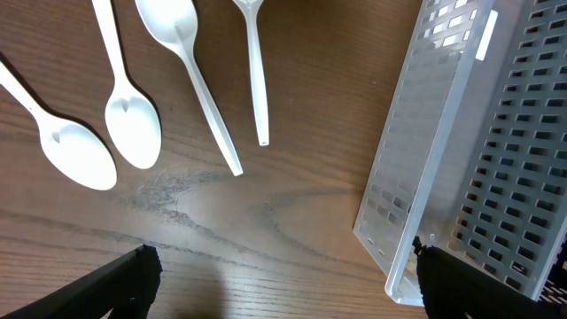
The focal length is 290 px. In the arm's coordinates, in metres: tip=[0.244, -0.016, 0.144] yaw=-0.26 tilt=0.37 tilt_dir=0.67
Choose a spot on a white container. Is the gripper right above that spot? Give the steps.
White container: at (467, 181)
Spot straight below the gripper: (242, 169)
Offset right in the image ≈ 0.224 m
Offset up in the image ≈ -0.018 m
Image right, in the arm's axes = (cos(yaw), sin(yaw)) = (cos(-0.26), sin(-0.26)) = (0.966, -0.257)
Image up, in the arm's axes = (-sin(yaw), cos(yaw)) = (0.257, 0.966)
Move = offset right * image right + offset up * image up = 0.224 * (0.966, -0.257) + (-0.018) * (0.257, 0.966) = (0.212, -0.075) m
Target = tip + move = (0.244, -0.016) + (0.212, -0.075) = (0.456, -0.091) m
Length of the move = sqrt(0.212^2 + (-0.075)^2) = 0.225 m
Lined up (within 0.02 m)? 0.225 >= 0.02, so no
